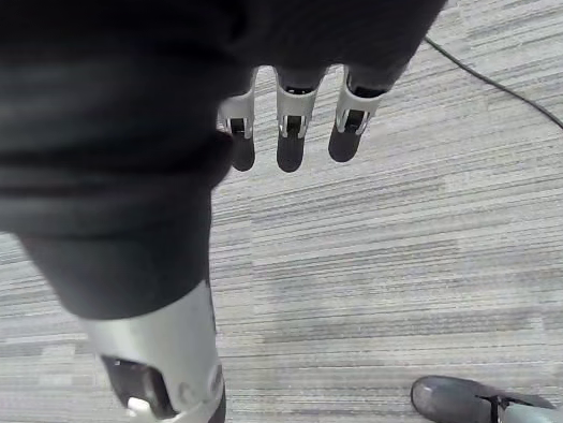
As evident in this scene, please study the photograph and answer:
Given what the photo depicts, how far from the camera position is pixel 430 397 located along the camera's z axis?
0.455 meters

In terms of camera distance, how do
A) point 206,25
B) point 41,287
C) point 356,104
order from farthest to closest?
1. point 41,287
2. point 356,104
3. point 206,25

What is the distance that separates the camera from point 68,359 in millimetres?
705

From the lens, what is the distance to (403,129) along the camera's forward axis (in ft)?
2.077

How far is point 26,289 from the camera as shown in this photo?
0.829 m

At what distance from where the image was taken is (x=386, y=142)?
63.5cm

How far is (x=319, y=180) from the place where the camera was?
652 millimetres

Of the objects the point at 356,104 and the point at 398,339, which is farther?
the point at 398,339

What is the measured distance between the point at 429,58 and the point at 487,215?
326 mm

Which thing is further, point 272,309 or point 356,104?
point 272,309

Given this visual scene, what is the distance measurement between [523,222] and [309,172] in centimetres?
35.8

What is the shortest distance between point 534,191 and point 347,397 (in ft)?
1.413

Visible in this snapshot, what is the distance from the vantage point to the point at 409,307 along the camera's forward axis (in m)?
0.520

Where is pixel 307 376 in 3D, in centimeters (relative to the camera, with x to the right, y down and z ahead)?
(4.3, 27.7, 52.8)

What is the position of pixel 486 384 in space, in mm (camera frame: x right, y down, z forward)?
(285, 242, 452)

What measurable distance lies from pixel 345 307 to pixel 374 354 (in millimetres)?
85

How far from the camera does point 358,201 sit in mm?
611

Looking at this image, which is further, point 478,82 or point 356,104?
point 478,82

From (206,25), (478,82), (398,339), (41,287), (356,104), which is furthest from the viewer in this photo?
(41,287)

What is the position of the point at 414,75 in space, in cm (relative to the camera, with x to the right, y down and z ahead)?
(25.2, -25.7, 66.5)

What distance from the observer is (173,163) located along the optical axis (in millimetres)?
47

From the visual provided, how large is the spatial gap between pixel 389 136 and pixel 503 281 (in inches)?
12.11

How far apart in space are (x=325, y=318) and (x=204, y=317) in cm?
53.3
